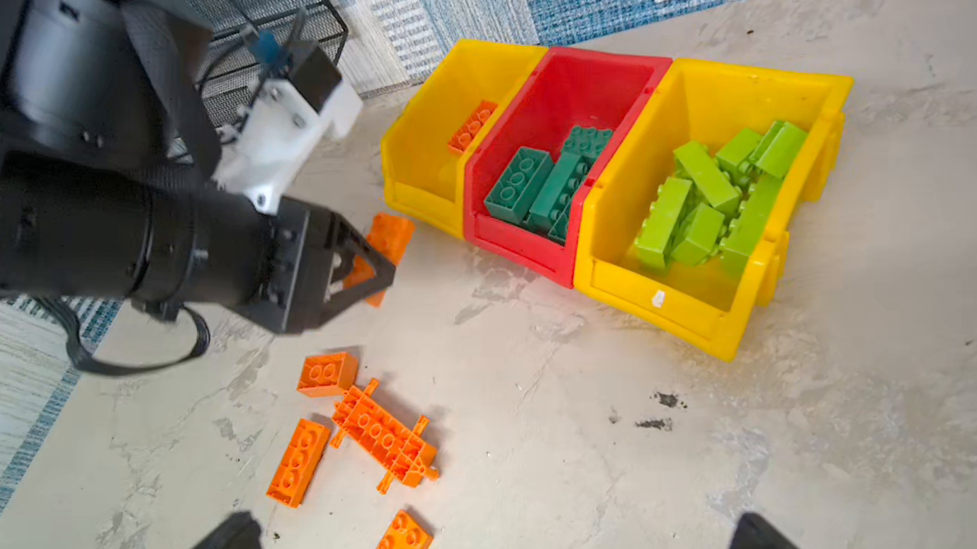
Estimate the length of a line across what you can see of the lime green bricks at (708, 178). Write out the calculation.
Real size: about 6.4 cm
Edge pixels: (683, 146), (734, 209)
Apparent size = sqrt((734 - 683)^2 + (209 - 146)^2) = 81 px
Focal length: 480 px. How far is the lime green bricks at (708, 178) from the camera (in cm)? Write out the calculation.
Depth = focal length * real size / apparent size = 480 * 6.4 / 81 = 37.9 cm
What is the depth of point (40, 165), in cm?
17.5
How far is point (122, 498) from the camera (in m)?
0.49
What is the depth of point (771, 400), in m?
0.30
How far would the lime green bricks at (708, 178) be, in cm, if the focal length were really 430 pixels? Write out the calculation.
Depth = focal length * real size / apparent size = 430 * 6.4 / 81 = 34.0 cm
